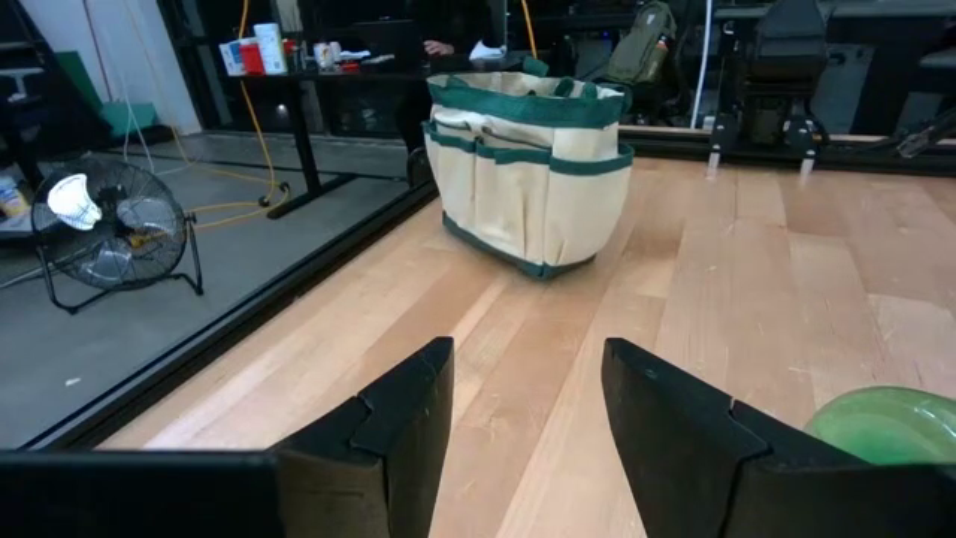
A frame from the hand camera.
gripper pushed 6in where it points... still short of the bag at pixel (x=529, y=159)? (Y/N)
Y
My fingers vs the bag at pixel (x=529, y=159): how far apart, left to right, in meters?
For the bag at pixel (x=529, y=159): 0.023m to the right.
